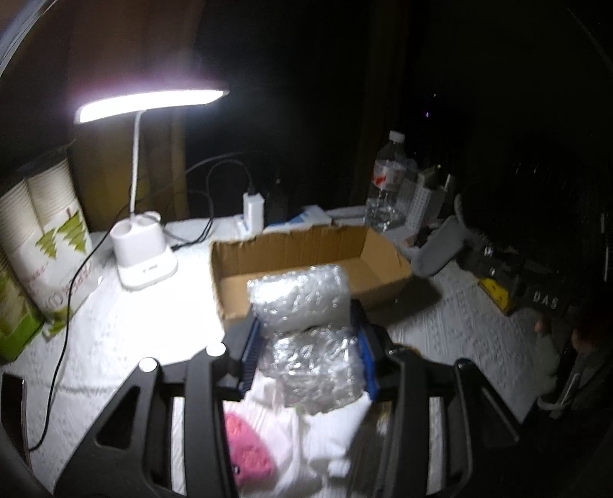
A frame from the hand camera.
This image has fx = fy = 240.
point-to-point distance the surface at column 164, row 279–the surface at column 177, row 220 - 29.9cm.
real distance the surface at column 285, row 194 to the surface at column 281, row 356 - 35.3cm.
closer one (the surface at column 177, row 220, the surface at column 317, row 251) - The surface at column 317, row 251.
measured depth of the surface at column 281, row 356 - 9.7cm.
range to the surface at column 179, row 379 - 6.5cm.
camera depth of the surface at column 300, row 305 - 10.6cm.
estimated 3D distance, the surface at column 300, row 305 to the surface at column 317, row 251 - 28.1cm.
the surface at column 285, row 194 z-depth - 41.7cm.
